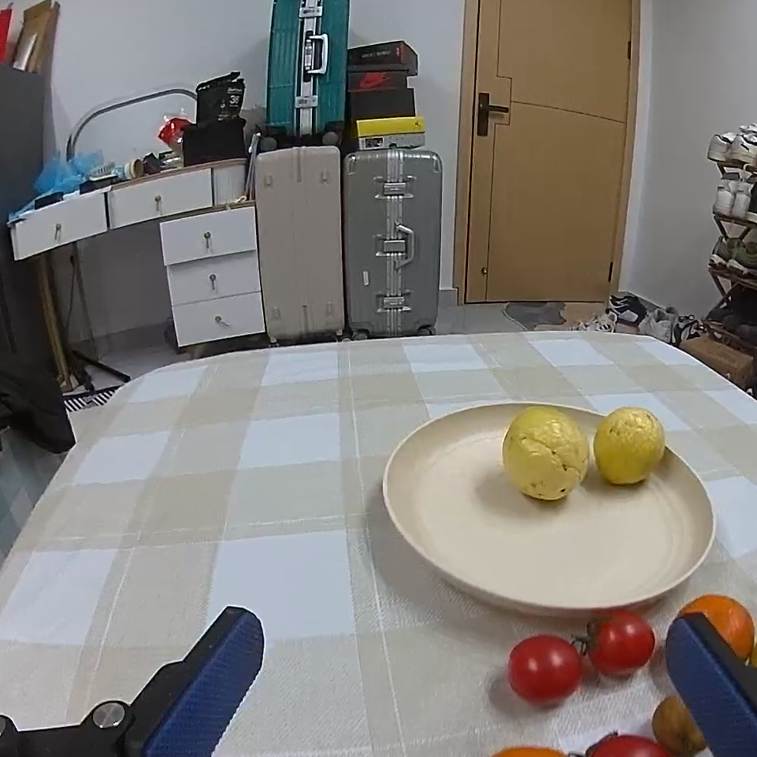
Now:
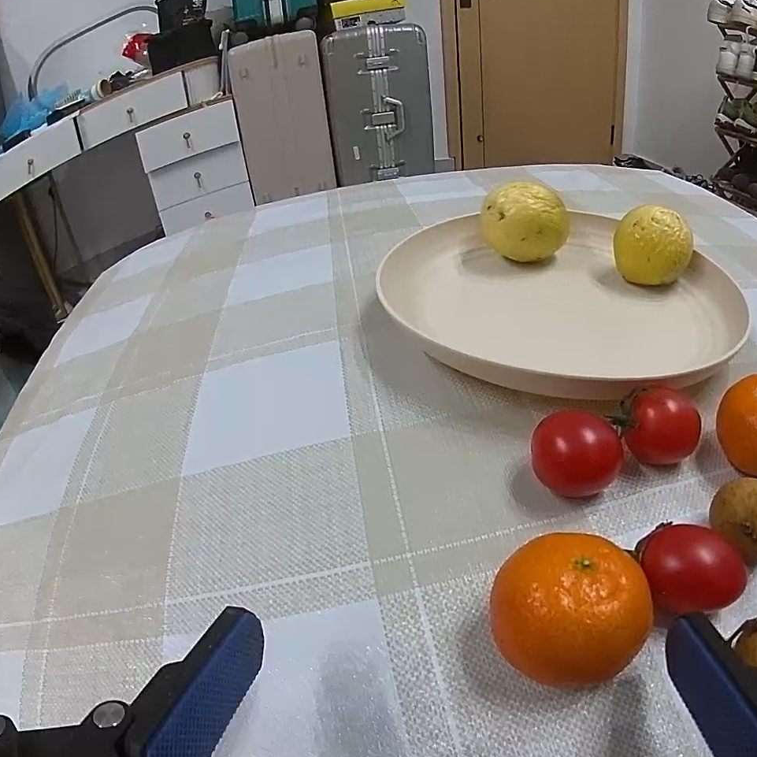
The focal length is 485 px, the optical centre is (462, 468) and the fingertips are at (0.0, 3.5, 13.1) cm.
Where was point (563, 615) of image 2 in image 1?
out of view
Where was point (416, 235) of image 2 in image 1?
[421, 430]
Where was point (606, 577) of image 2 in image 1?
out of view
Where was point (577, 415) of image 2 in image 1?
[548, 640]
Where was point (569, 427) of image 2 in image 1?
[540, 651]
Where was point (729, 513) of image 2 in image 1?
[667, 724]
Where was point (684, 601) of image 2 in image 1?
out of view
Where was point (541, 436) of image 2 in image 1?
[517, 657]
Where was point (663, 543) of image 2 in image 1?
[608, 751]
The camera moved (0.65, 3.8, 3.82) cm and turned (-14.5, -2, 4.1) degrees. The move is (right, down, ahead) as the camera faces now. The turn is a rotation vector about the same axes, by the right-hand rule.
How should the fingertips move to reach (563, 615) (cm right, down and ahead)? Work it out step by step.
Match in image 1: out of view, so can't triangulate
Depth by eye ≈ 10.7 cm
Right of the camera ≈ 2.3 cm
Down from the camera ≈ 3.4 cm
Offset = (right, down, depth) - fingertips = (2.3, 3.4, 10.7) - (0.0, 3.5, 13.1) = (2.3, -0.1, -2.4) cm
Is that point where the fingertips would close? maybe
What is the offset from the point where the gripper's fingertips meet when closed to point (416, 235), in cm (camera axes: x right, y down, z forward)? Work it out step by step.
Match in image 1: (421, 430)
Lens distortion: too large to triangulate
Depth by eye ≈ 27.7 cm
Right of the camera ≈ -2.9 cm
Down from the camera ≈ -14.5 cm
Offset = (right, down, depth) - fingertips = (-2.9, -14.5, 27.7) - (0.0, 3.5, 13.1) = (-2.9, -18.0, 14.6) cm
Is that point where the fingertips would close? no
